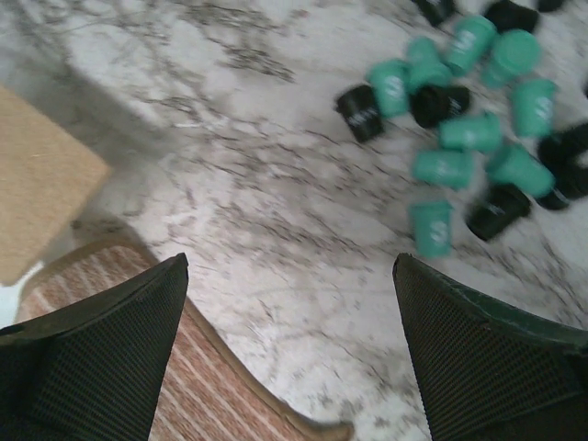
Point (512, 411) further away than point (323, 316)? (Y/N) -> N
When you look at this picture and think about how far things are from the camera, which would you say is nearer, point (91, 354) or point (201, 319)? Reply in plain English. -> Of the two, point (91, 354) and point (201, 319), the one nearest the camera is point (91, 354).
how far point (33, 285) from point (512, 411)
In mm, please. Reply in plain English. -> From point (33, 285) to point (512, 411) it is 266 mm.
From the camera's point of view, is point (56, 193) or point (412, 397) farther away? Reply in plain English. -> When point (412, 397) and point (56, 193) are compared by camera distance, the farther is point (412, 397).
